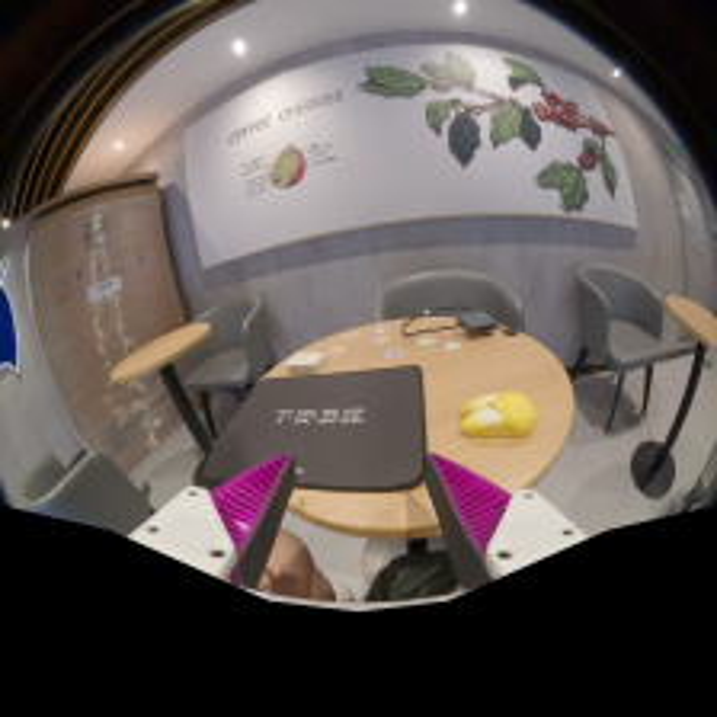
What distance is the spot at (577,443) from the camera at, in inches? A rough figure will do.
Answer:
41 inches
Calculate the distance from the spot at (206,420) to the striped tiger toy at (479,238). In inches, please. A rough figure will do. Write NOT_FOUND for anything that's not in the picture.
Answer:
NOT_FOUND
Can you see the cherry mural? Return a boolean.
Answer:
true
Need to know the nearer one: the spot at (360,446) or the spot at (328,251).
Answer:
the spot at (360,446)
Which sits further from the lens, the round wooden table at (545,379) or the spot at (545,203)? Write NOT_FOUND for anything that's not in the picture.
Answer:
the spot at (545,203)
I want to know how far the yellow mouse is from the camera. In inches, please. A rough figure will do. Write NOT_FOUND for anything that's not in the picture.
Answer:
11 inches
